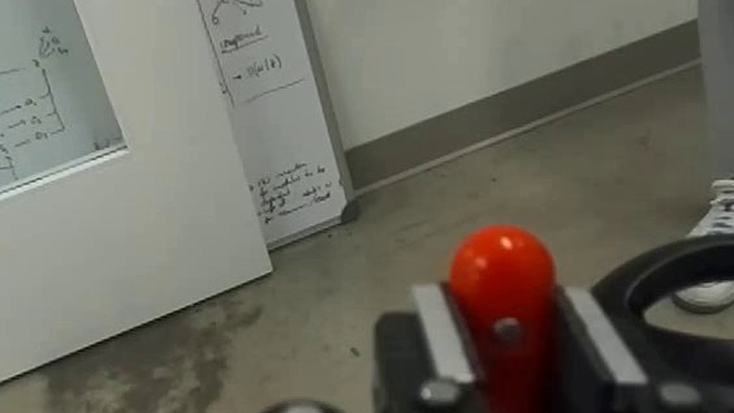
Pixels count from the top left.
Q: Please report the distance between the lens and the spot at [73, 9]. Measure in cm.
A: 144.3 cm
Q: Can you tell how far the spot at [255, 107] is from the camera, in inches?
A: 65.1 in
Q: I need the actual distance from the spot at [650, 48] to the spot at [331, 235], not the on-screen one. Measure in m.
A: 0.772 m
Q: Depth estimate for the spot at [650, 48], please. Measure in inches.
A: 78.0 in
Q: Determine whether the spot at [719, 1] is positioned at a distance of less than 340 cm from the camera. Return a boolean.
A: true
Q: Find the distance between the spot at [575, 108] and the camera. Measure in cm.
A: 197.6 cm
